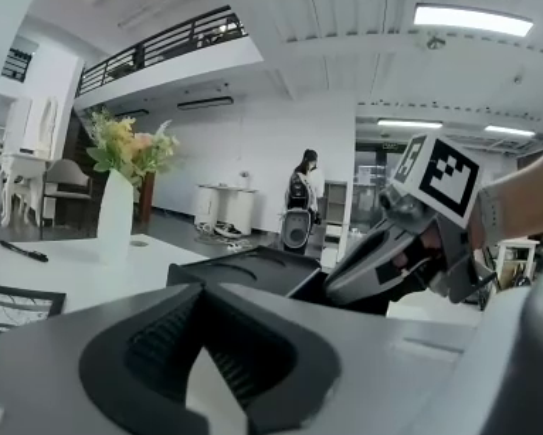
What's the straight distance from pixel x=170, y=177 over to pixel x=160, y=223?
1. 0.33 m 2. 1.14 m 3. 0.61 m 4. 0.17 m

2. 1.14 m

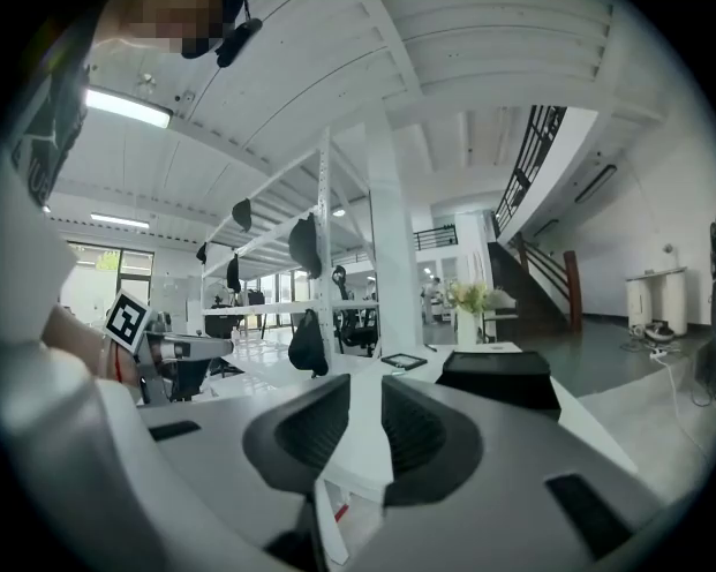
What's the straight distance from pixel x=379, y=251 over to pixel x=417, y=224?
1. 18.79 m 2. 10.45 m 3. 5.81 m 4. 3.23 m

3. 5.81 m

